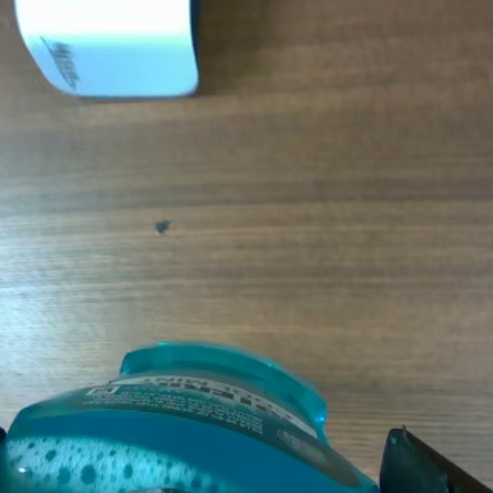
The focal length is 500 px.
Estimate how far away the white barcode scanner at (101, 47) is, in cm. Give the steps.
True size ≈ 8.9 cm
Opposite edges: (28, 47), (195, 47)
Size in the image = 195 − 28 = 167 px
Depth = focal length × true size ÷ size in the image = 500 × 8.9 ÷ 167 = 26.6 cm
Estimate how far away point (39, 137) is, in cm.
30.7
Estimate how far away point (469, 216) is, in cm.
26.2
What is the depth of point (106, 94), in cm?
29.3
